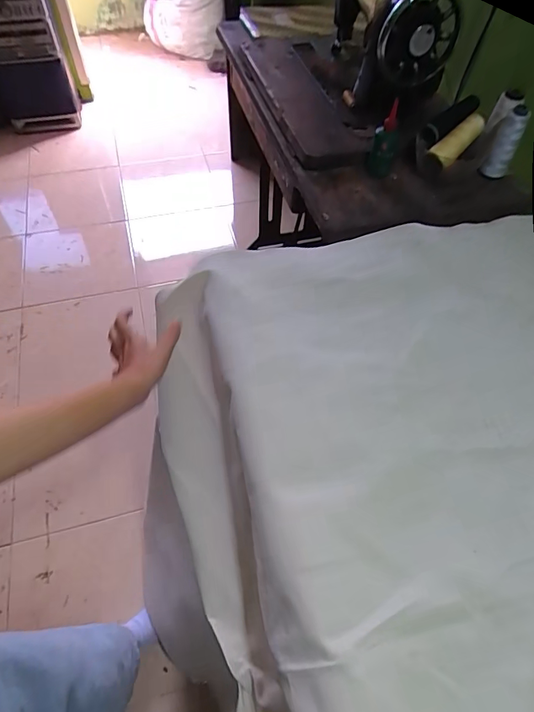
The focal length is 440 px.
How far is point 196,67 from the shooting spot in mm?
2352

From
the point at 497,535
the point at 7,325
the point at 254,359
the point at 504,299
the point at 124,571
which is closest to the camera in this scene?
the point at 497,535

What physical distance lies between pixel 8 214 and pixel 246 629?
197.7cm

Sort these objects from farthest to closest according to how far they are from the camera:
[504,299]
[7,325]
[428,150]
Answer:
[7,325]
[428,150]
[504,299]

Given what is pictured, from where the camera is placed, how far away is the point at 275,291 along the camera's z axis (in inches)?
22.12

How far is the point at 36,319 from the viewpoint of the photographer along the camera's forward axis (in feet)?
4.811

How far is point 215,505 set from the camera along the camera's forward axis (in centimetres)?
55.0

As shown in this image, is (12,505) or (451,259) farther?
(12,505)

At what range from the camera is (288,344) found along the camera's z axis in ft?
1.706

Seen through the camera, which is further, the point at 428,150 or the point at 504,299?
the point at 428,150

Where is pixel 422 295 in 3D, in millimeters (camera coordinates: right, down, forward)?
(212, -83, 594)

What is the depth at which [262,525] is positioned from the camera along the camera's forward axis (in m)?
0.431

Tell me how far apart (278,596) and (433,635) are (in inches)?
5.39

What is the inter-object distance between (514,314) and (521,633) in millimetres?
378

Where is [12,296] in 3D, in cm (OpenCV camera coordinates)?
(-88.7, -20.9, 152.0)

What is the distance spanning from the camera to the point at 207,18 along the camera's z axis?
2162 millimetres

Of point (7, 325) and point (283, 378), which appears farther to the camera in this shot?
point (7, 325)

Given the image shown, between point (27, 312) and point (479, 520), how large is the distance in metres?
1.482

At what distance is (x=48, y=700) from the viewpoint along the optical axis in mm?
458

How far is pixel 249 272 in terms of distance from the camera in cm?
58.8

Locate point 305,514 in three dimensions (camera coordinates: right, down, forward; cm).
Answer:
(3.7, 15.1, 41.6)

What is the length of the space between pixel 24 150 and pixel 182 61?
39.71 inches

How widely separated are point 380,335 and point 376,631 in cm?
32.1
